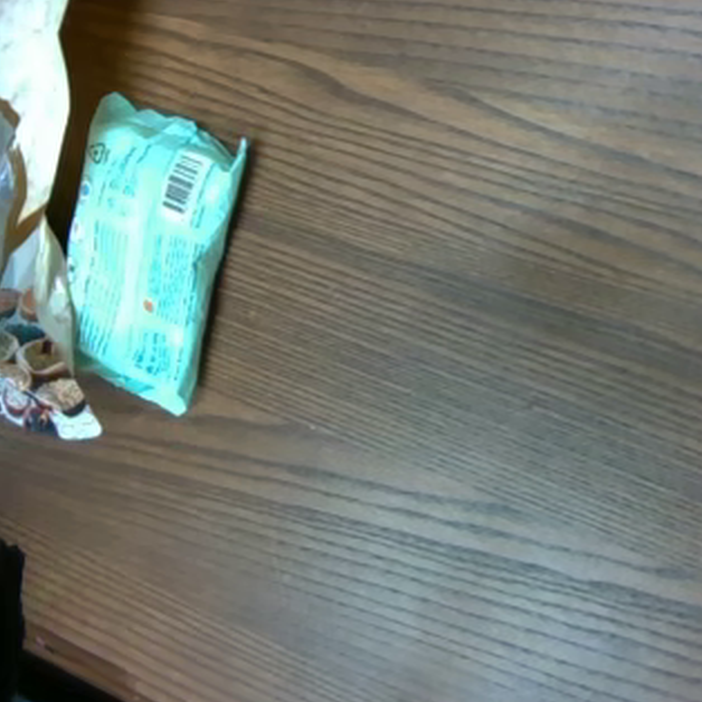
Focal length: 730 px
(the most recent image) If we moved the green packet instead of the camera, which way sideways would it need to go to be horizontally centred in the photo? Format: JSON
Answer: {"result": "right"}
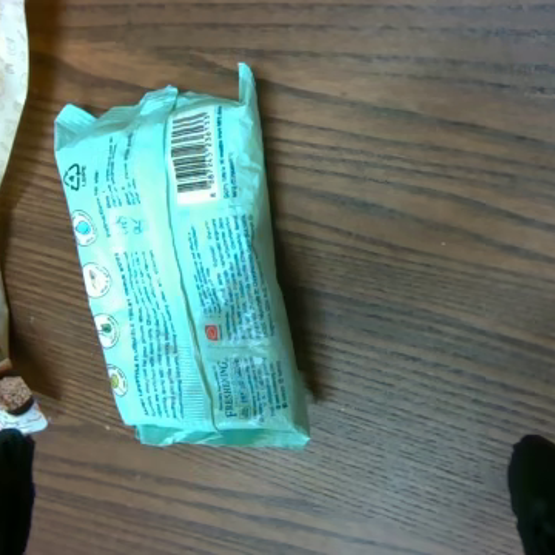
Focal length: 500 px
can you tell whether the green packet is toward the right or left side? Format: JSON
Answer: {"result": "left"}
